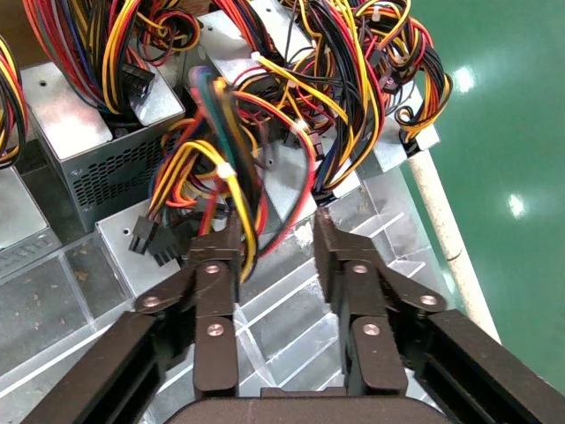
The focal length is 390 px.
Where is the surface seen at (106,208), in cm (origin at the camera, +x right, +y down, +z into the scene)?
(-13.8, -0.2, 29.0)

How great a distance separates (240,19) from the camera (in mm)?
257

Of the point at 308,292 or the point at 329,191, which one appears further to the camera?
the point at 308,292

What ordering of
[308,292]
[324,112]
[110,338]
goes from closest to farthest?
[110,338] → [324,112] → [308,292]

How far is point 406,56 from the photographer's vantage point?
0.272 meters

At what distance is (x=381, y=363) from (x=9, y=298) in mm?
315

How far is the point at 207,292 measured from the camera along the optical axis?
10.4cm

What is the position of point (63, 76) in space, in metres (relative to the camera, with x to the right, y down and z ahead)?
(-0.128, -0.079, 0.215)

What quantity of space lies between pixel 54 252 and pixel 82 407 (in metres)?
0.278

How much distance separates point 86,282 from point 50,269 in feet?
0.099

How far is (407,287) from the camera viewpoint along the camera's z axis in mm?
115

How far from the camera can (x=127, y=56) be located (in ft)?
0.739

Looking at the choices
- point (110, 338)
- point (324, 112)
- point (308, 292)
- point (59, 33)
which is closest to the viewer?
point (110, 338)

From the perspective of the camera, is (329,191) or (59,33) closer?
(59,33)

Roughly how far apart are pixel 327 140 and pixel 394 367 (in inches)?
8.21

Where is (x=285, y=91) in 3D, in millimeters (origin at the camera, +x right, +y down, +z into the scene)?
(2, -79, 253)

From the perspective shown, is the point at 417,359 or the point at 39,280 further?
the point at 39,280

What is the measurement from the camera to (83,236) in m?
0.316

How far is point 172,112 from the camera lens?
23.3 cm

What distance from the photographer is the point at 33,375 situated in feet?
0.959

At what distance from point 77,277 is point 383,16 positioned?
307 mm

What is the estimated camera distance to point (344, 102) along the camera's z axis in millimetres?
249

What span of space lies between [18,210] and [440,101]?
28.2 centimetres
